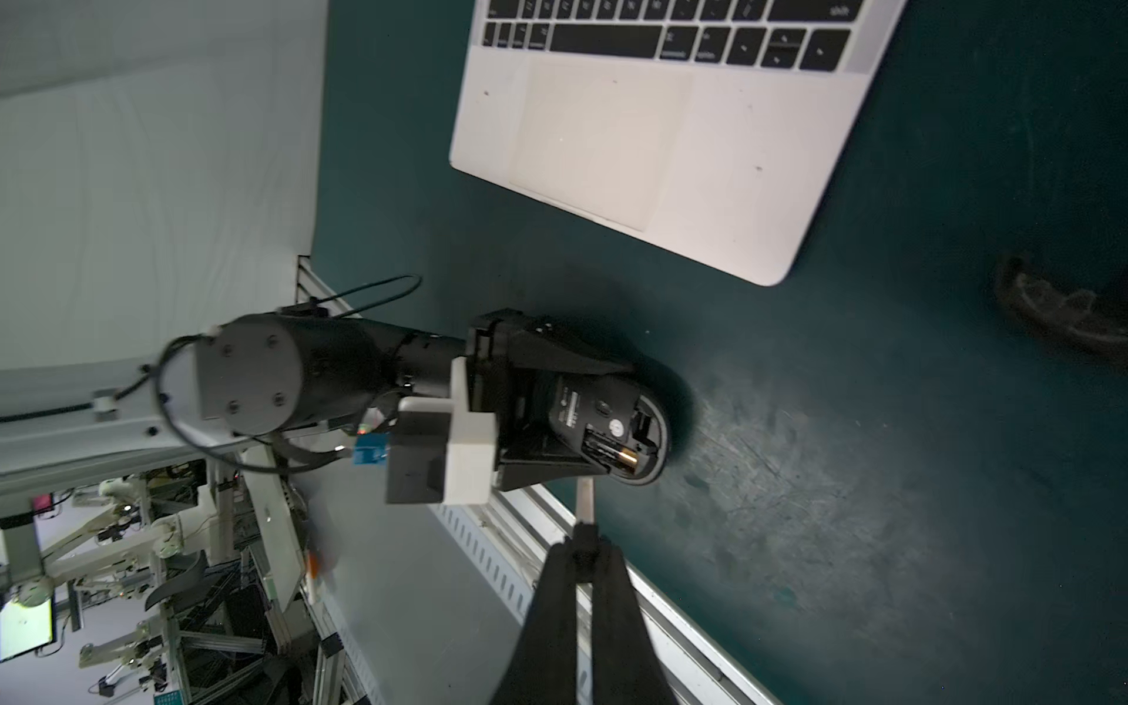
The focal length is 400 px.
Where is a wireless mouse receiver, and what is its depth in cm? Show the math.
Pixel: (585, 497)
Edge pixels: (585, 477), (585, 523)
Apparent size = 523 − 477 = 46 px
Actual size ≈ 1.2 cm
Depth = focal length × actual size ÷ apparent size = 400 × 1.2 ÷ 46 = 10.4 cm
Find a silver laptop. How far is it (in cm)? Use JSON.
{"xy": [672, 152], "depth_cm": 23.7}
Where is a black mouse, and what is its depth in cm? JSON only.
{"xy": [611, 422], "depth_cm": 24.1}
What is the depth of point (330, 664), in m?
0.60
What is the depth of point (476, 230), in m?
0.36
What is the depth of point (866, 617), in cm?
19.1
